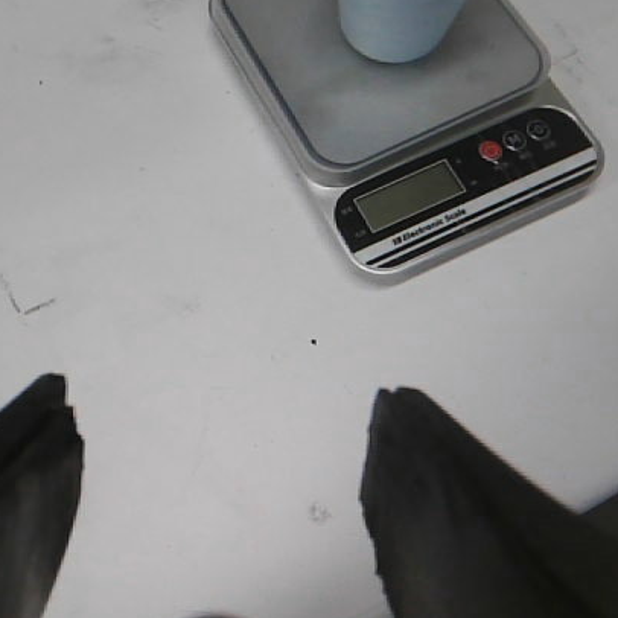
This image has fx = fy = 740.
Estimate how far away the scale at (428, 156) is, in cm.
40.5
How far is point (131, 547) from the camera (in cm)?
34.0
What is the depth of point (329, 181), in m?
0.383
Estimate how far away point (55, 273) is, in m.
0.395
